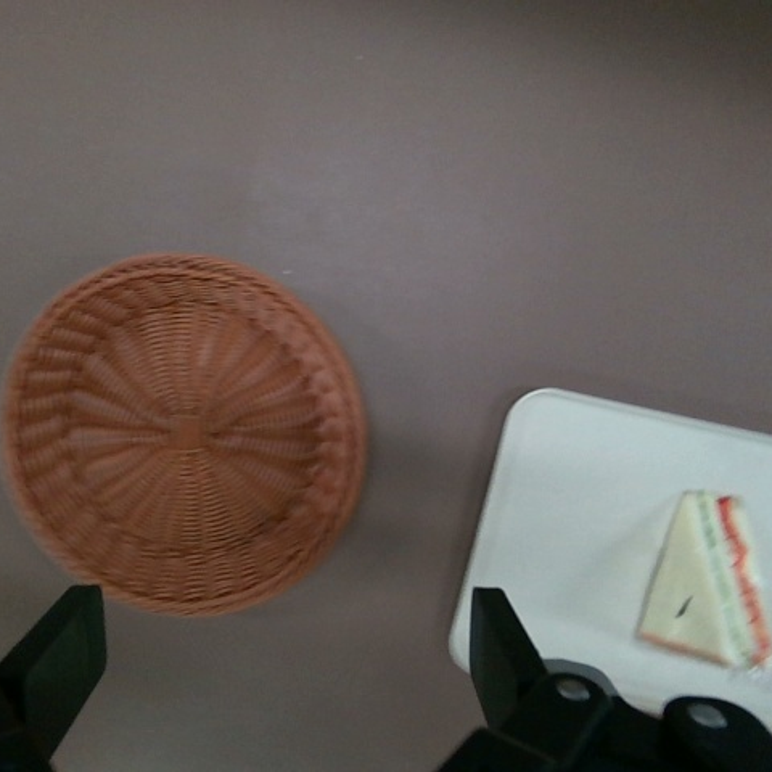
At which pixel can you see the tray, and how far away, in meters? 592,500, 0.544 metres
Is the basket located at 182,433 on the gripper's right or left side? left
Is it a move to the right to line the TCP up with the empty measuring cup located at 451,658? No empty measuring cup in view.
